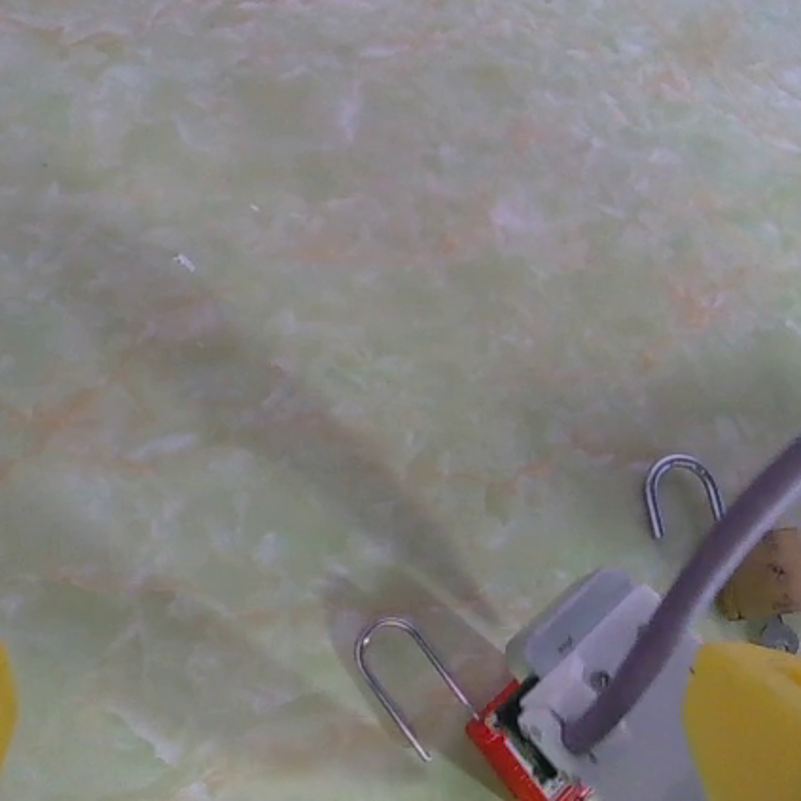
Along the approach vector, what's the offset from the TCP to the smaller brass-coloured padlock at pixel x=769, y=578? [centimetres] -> The smaller brass-coloured padlock at pixel x=769, y=578: 20.0cm.
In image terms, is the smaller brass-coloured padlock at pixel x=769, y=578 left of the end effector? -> nope
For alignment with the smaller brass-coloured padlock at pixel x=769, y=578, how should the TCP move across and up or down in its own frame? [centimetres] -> Shift 20.0cm to the right and 17.4cm down.
